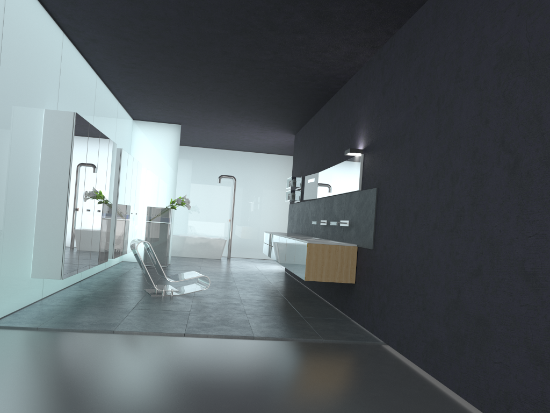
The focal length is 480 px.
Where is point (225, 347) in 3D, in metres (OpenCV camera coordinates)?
(-0.52, 1.35, 4.95)

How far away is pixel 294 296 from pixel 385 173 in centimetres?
358

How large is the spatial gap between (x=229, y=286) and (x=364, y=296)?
3.61 m

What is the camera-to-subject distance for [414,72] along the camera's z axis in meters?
5.27

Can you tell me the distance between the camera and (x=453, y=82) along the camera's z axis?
4.39 m

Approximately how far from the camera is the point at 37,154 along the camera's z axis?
6.11 m

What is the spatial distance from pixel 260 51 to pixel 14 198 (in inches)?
152

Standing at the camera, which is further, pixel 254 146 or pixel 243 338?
pixel 254 146

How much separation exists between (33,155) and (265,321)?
3630mm

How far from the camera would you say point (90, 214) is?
7.43m

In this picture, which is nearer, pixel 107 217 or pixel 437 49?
pixel 437 49

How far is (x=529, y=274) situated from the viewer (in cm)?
315

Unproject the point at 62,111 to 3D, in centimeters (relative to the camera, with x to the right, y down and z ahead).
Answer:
(-280, -138, 627)

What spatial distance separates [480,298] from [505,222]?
25.3 inches

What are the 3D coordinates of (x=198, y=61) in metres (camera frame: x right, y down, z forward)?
(-1.21, -2.48, 7.58)

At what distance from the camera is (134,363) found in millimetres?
4182

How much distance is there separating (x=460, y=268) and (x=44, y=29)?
18.6 ft

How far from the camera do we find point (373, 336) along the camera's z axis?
5864 millimetres

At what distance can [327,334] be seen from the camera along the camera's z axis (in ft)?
19.0

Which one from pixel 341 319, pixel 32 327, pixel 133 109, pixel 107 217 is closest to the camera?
pixel 32 327

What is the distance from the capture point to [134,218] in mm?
11675

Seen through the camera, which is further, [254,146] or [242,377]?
[254,146]

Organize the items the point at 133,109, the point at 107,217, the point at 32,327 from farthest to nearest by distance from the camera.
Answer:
the point at 133,109 > the point at 107,217 > the point at 32,327
